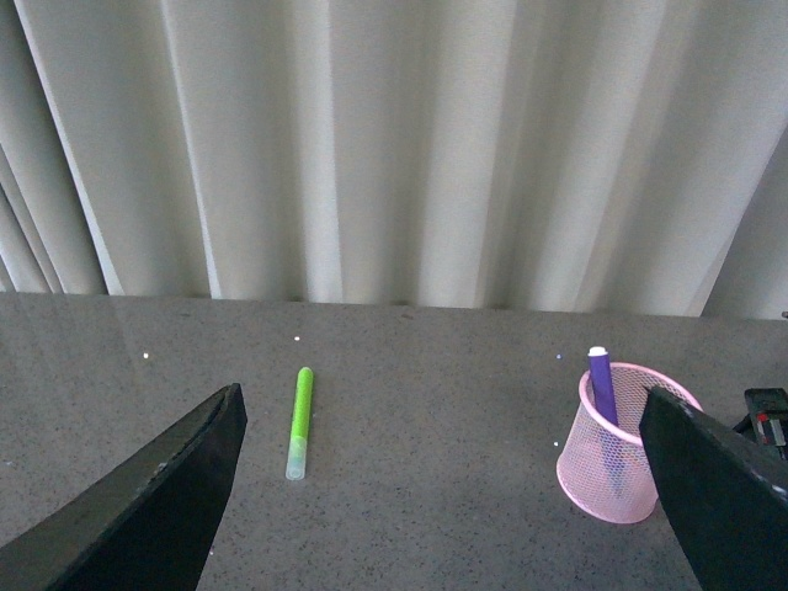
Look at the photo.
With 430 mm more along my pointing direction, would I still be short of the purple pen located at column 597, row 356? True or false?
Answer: false
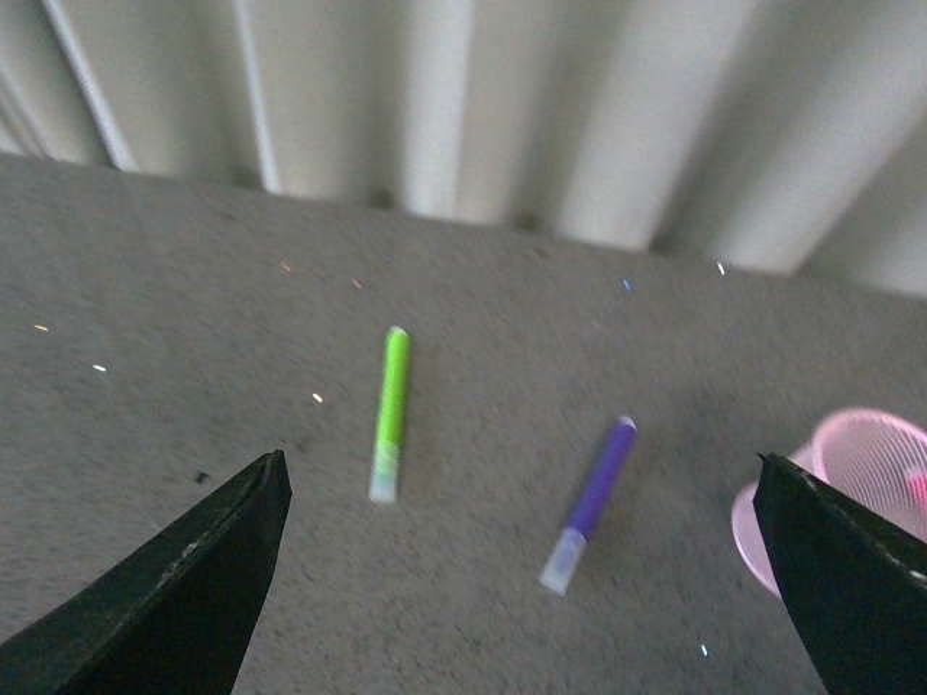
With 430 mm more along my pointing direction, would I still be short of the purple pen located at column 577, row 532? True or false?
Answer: false
